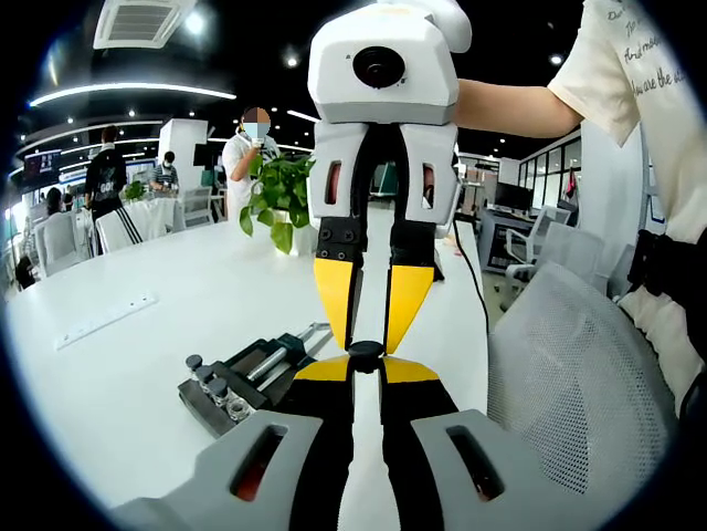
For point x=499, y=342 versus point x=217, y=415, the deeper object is point x=499, y=342.
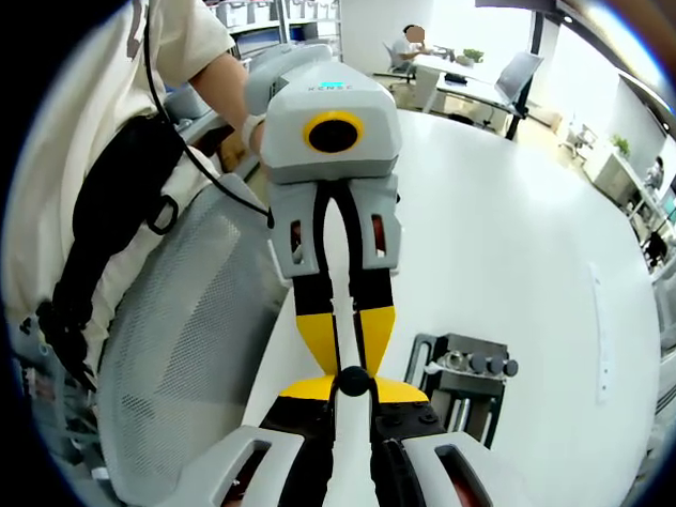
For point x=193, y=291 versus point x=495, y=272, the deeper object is point x=495, y=272.
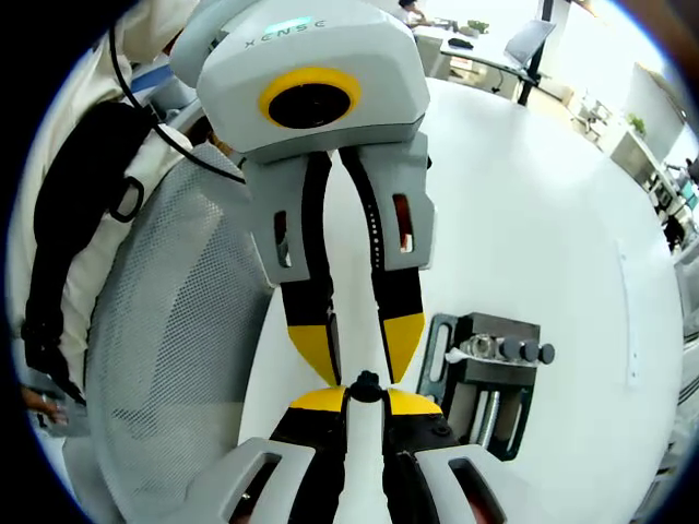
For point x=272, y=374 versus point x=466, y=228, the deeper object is point x=466, y=228.
